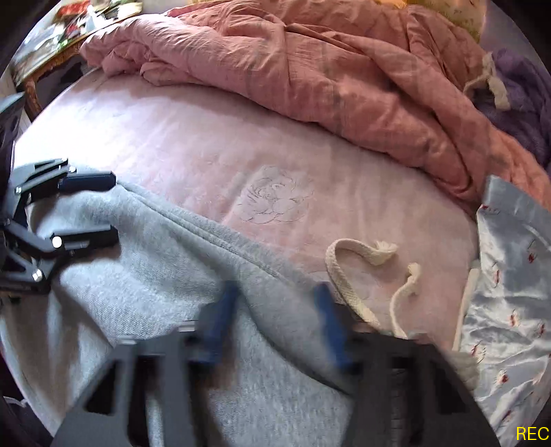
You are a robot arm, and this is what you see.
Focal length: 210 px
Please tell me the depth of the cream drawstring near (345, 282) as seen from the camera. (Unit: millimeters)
About 138 mm.
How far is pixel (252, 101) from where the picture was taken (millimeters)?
Its depth is about 248 mm.
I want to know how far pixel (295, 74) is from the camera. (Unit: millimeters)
192 mm or so.
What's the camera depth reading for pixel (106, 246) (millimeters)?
I'd estimate 119 mm.
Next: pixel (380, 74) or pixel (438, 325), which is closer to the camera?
Pixel (438, 325), it seems.
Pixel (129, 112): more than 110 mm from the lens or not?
yes
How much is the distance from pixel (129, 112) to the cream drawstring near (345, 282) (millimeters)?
I get 369 mm.
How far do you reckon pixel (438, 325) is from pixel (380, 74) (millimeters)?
Roughly 311 mm in a straight line.
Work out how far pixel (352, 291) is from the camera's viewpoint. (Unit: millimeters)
I'd estimate 134 mm.
